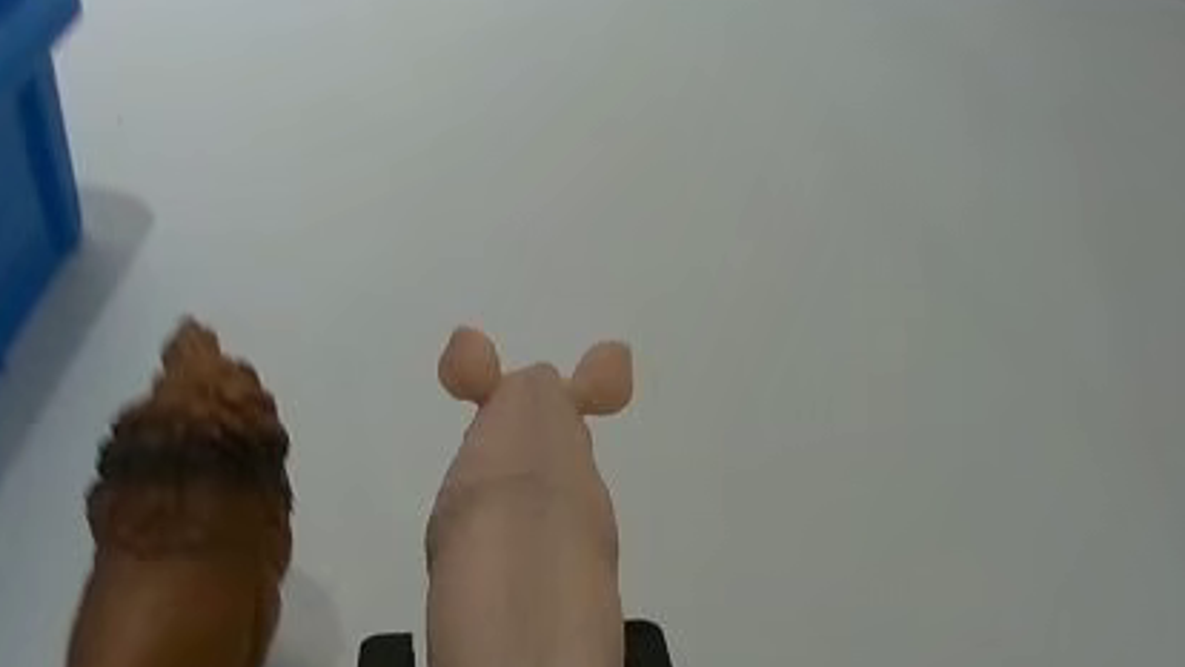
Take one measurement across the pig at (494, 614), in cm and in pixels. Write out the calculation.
Actual size ≈ 2.6 cm
Edge pixels: (427, 614), (619, 614)
Size in the image = 619 − 427 = 192 px
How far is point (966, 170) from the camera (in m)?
0.360
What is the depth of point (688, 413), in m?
0.278
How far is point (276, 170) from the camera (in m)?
0.336
